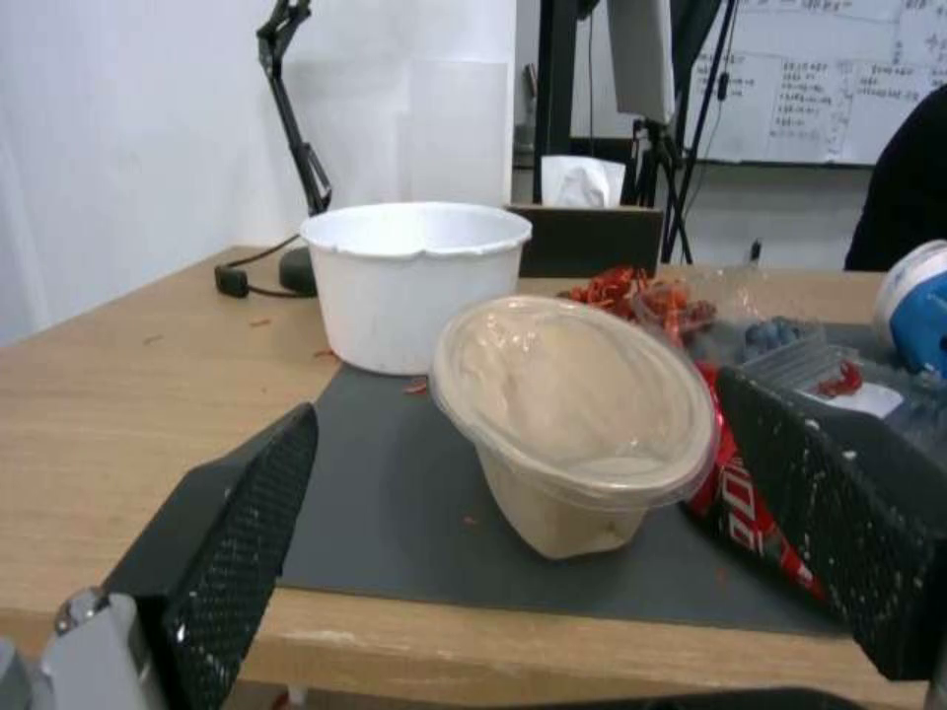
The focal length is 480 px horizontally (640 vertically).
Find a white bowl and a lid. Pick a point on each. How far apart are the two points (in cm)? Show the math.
White bowl: at (396, 267), depth: about 38.2 cm
Lid: at (553, 383), depth: about 31.2 cm
Gap in the image plane: about 13.1 cm
Depth gap = 38.2 - 31.2 = 7.0 cm
Total distance = sqrt(gap in the image plane^2 + depth gap^2) = sqrt(13.1^2 + 7.0^2) = 14.9 cm
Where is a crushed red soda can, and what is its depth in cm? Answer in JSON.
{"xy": [728, 504], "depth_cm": 25.2}
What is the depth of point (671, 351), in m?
0.286
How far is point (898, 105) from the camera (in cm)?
231.8
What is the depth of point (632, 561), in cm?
24.9
